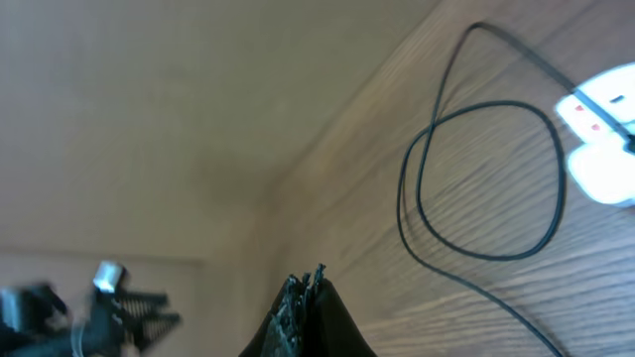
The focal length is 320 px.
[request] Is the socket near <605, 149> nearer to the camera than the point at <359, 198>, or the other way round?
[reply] socket near <605, 149>
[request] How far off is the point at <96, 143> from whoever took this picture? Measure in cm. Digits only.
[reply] 63.7
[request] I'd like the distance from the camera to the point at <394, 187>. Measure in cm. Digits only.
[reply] 47.8
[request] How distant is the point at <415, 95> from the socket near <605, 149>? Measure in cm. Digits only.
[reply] 26.9
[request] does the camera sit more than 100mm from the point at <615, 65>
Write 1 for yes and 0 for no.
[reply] 1
